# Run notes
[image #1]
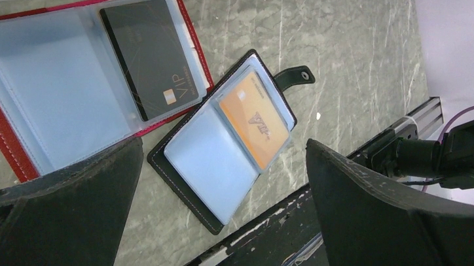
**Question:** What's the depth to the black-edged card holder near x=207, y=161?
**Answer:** 246 mm, roughly.

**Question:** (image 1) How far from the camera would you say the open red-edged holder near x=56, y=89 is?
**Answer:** 178 mm from the camera.

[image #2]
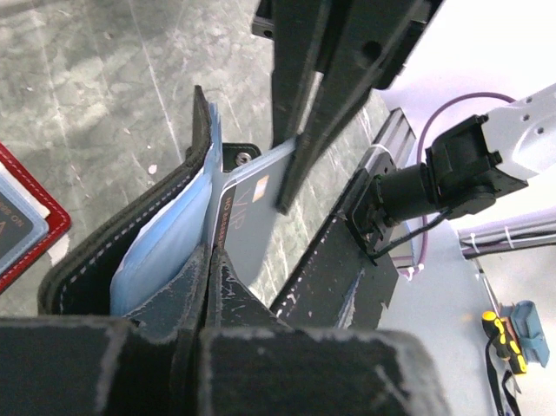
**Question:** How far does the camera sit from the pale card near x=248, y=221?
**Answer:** Estimated at 163 mm.

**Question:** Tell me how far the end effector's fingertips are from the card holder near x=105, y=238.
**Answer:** Approximately 57 mm.

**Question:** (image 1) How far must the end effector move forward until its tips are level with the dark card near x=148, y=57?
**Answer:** About 87 mm, forward only.

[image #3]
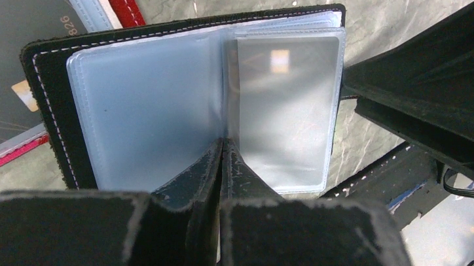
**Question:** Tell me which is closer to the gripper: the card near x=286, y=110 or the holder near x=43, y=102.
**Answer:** The card is the closer one.

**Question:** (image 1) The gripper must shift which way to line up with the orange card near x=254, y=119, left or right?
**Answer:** I'm going with right.

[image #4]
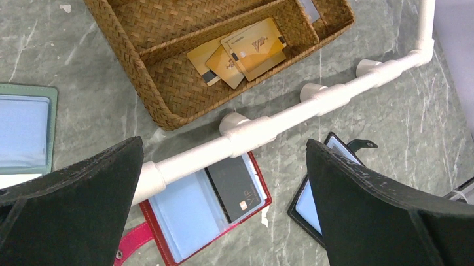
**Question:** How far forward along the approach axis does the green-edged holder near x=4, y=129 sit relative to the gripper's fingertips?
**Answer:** Around 76 mm to go.

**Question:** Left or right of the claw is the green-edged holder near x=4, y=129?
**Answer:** Left, no doubt.

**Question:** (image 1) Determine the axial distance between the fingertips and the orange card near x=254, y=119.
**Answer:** 89 mm or so.

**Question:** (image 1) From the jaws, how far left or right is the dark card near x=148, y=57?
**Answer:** Around 61 mm left.

